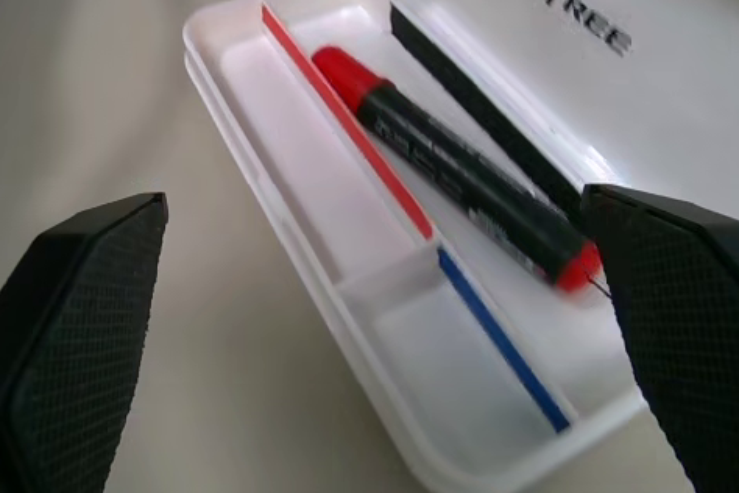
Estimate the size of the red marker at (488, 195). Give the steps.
Actual size ≈ 12.5 cm
Edges: (318, 52), (593, 283)
Size in the image = √((593 − 318)² + (283 − 52)²) = 359 px
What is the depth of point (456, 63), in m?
0.234
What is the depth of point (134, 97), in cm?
23.5
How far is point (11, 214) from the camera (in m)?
0.201
